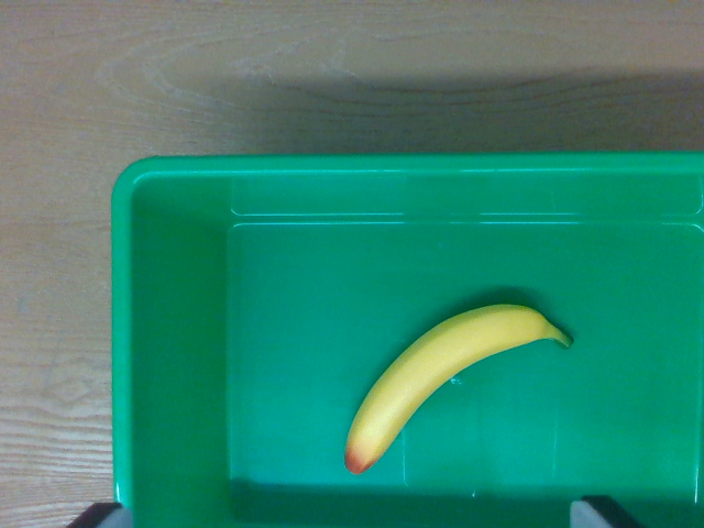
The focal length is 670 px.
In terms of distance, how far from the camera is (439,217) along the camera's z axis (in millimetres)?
491

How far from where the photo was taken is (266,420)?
0.51 metres

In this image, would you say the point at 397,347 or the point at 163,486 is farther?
the point at 397,347

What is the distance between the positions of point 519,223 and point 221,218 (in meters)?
0.22

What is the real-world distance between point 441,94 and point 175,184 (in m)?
0.21

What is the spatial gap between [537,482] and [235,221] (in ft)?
0.96

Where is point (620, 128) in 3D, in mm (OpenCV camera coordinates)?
(188, -102, 483)

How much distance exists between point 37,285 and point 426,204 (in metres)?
0.30

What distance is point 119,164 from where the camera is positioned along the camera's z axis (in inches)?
20.20

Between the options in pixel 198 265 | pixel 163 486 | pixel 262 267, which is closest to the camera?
pixel 163 486

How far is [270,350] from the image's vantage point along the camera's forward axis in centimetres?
50.5

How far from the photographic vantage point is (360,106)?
19.49 inches

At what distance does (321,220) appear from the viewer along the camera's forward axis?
0.50 meters

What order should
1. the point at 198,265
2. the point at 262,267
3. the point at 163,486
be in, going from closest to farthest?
the point at 163,486 → the point at 198,265 → the point at 262,267

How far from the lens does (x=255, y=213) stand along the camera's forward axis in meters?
0.50

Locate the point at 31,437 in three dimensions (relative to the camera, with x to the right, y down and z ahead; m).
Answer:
(-0.252, 0.129, 0.526)

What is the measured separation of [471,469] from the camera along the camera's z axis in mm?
498

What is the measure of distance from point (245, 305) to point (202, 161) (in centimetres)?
16.4

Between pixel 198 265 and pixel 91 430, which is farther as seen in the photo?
pixel 91 430

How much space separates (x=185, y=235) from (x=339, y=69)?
0.17 m

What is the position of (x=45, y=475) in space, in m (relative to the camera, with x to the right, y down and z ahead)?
(-0.241, 0.159, 0.526)

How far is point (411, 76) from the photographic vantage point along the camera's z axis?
0.49 meters
